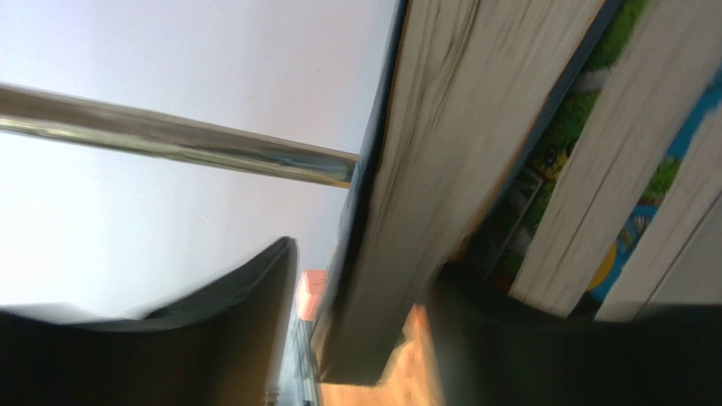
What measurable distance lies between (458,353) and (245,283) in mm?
56

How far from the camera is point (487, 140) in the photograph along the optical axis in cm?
9.5

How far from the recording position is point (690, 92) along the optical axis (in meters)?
0.107

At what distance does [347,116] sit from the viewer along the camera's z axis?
0.635 metres

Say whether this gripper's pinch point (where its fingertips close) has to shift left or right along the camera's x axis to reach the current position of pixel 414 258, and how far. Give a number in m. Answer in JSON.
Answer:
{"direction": "right", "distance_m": 0.018}

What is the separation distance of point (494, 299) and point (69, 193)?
739mm

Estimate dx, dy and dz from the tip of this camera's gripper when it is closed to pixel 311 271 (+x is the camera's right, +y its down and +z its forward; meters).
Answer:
(-0.075, 0.100, 0.460)

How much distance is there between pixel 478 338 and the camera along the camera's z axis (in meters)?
0.072

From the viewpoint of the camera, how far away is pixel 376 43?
584 millimetres

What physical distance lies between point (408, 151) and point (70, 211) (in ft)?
2.416

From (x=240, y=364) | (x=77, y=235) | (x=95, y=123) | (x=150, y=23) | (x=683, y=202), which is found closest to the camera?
(x=240, y=364)

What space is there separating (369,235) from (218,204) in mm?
628

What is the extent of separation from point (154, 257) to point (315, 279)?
0.343 metres

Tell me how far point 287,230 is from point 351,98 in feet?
0.945

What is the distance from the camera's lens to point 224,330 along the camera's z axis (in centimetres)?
7.3

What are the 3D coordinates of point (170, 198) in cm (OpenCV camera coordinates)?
(-33.4, -0.5, 64.9)

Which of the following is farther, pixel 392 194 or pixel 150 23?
pixel 150 23

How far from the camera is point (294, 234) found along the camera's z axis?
73.6cm

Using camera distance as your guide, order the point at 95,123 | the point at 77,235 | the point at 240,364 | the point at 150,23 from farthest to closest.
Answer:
1. the point at 77,235
2. the point at 150,23
3. the point at 95,123
4. the point at 240,364

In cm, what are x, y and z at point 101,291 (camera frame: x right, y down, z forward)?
(-50.5, 17.8, 71.4)

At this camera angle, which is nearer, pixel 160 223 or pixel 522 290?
pixel 522 290

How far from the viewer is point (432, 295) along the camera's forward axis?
11.2 cm

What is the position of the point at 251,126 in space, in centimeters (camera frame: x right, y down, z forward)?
(-17.7, -12.8, 61.6)

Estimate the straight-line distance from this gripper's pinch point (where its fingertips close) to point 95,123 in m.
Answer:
0.160

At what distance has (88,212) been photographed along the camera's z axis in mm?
632

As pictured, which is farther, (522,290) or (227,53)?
(227,53)

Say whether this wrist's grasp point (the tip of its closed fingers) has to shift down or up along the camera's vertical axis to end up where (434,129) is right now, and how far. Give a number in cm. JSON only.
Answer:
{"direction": "up", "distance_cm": 3.5}
